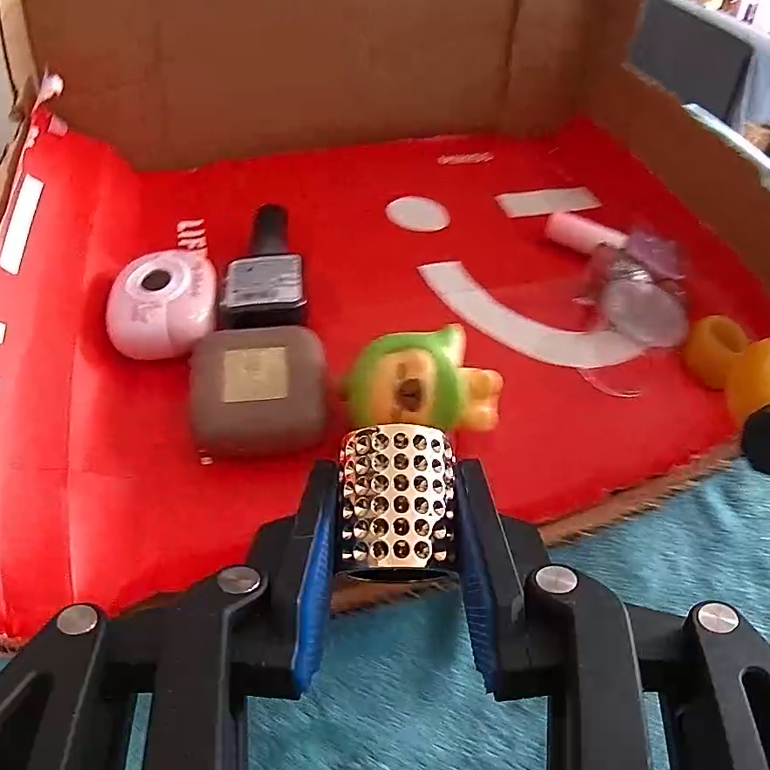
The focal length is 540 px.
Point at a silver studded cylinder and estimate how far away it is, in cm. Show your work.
Location: (395, 469)
Opposite edges: (341, 501), (453, 501)
Apparent size = 453 - 341 = 112 px
Actual size ≈ 2.3 cm
Depth = focal length × actual size / apparent size = 540 × 2.3 / 112 = 11.1 cm
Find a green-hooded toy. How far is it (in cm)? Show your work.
Location: (405, 379)
Opposite edges: (345, 377), (501, 377)
Apparent size = 501 - 345 = 156 px
Actual size ≈ 5.1 cm
Depth = focal length × actual size / apparent size = 540 × 5.1 / 156 = 17.7 cm
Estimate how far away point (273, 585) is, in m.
0.080
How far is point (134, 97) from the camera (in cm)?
25.3
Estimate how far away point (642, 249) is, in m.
0.256
